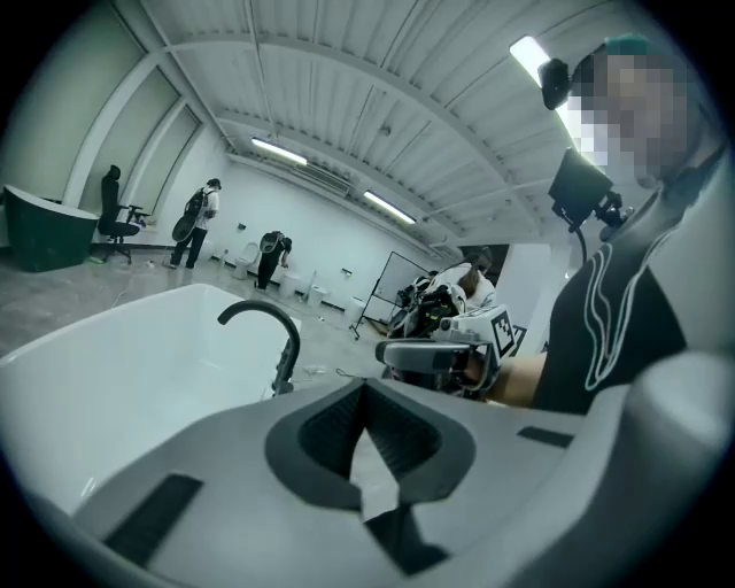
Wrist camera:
If I'm looking through this camera, how far away is the spot at pixel (295, 162)?

Looks like 2.77 meters.

Estimate how far the faucet located at (295, 339) lies from the spot at pixel (214, 272) in the physical scene.

My estimate is 3.39 meters.

what is distance between the spot at pixel (319, 268) and the spot at pixel (295, 162)

Around 2.28 meters, point to point.

Let me know the depth of the faucet located at (295, 339).

0.35 meters.

I'd like the distance from the camera to the spot at pixel (214, 272).

2.52 meters from the camera.

